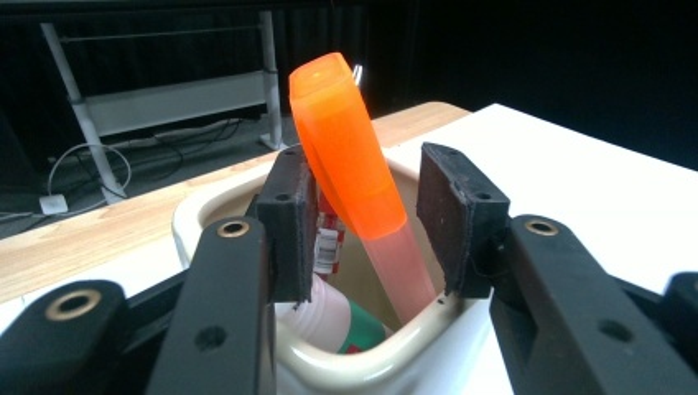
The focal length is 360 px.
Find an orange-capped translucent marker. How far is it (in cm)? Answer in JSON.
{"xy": [339, 144], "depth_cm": 8.3}
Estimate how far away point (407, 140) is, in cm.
39.3
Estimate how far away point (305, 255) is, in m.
0.08
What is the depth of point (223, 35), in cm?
147.9
